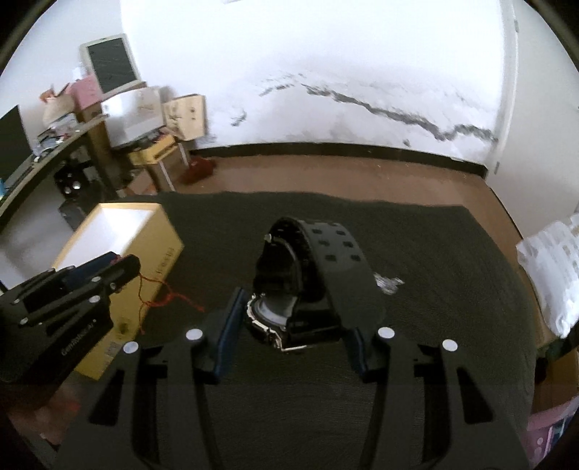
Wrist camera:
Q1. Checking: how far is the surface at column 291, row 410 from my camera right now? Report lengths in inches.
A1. 7.9

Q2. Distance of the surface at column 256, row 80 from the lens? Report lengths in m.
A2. 1.204

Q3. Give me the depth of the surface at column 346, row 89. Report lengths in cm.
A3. 116.3

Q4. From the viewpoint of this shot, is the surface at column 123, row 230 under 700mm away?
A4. Yes.

